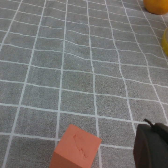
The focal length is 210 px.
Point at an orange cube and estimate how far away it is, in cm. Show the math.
Pixel: (75, 148)
Edge pixels: (57, 144), (93, 159)
Span in pixels = sqrt((93 - 57)**2 + (159 - 144)**2) = 39 px
Actual span ~ 3.4 cm
Depth = focal length * actual span / span in pixels = 210 * 3.4 / 39 = 18.3 cm
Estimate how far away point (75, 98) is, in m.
0.277
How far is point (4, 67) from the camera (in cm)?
29.2
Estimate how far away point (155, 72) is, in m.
0.360
